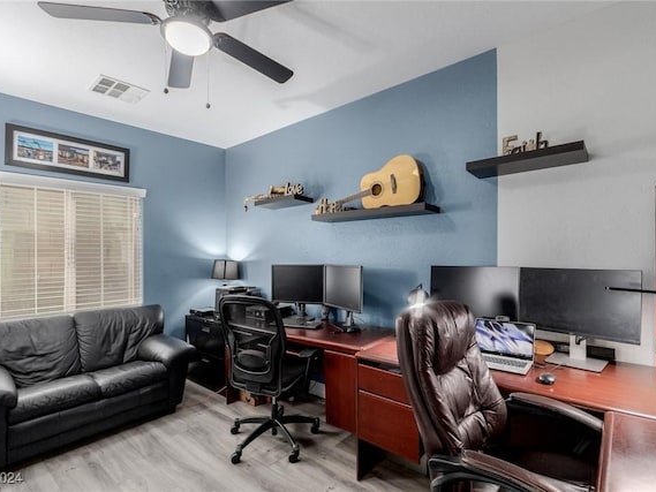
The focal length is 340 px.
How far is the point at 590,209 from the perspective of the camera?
1.96 meters

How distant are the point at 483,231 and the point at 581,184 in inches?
23.6

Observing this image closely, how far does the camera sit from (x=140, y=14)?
162 cm

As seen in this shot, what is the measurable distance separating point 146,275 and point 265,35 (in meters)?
2.81

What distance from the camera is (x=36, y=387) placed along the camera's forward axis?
2382 millimetres

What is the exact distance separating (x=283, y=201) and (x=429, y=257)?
61.1 inches

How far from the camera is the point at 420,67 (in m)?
2.52

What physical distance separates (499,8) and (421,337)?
6.31ft

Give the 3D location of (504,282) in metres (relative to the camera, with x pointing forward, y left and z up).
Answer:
(2.08, -1.09, -0.23)

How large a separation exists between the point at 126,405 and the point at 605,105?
380 centimetres

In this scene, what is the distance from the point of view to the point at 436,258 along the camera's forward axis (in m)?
2.56

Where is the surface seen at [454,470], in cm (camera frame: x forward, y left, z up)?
(114, -43, -76)

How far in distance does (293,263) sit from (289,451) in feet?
5.84

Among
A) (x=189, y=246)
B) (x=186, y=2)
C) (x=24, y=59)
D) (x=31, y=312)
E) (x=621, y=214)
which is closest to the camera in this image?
(x=186, y=2)

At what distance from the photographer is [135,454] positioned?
7.62 feet

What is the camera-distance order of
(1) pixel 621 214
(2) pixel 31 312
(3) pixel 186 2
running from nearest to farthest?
(3) pixel 186 2 < (1) pixel 621 214 < (2) pixel 31 312

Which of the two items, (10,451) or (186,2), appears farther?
(10,451)

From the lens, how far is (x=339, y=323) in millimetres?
3032

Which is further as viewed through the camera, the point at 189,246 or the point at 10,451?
the point at 189,246

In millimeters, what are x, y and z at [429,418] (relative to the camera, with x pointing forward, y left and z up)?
(1228, -369, -629)

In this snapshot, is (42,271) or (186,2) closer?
(186,2)

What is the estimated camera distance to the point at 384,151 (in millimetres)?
2866

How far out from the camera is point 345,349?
226 centimetres
